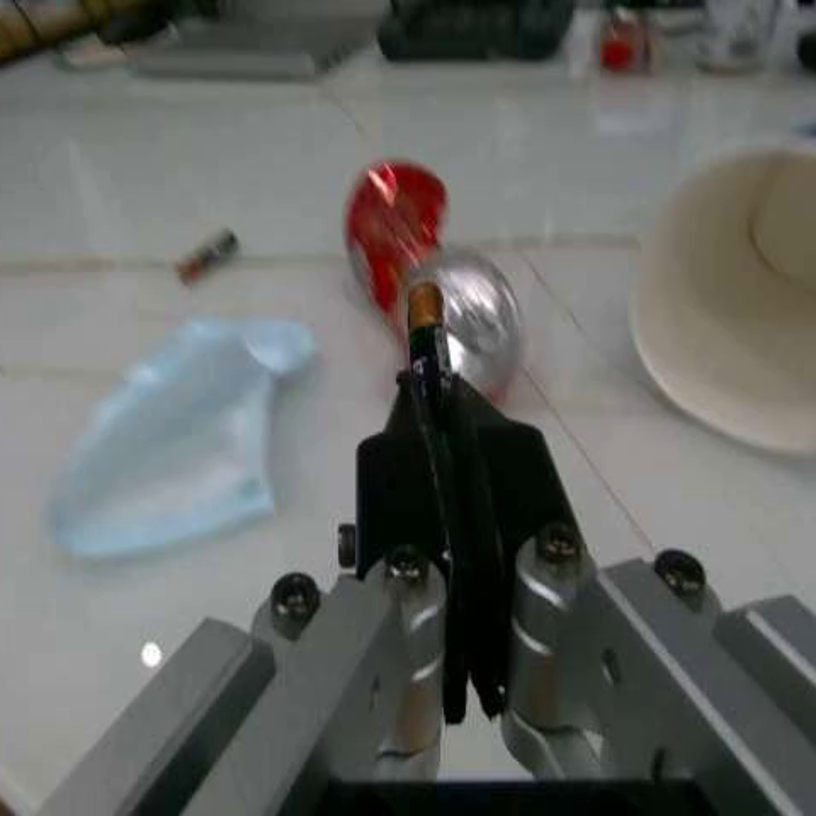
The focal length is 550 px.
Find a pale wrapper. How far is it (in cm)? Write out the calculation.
Pixel: (179, 442)
Endpoints: (96, 412), (269, 464)
Apparent span = √((269 - 96)² + (464 - 412)²) = 181 px
True span ≈ 8.3 cm
Distance = focal length · true span / apparent span = 550 · 8.3 / 181 = 25.2 cm
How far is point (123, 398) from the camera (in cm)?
26.1
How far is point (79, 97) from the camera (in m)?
0.718
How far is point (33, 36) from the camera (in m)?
1.343
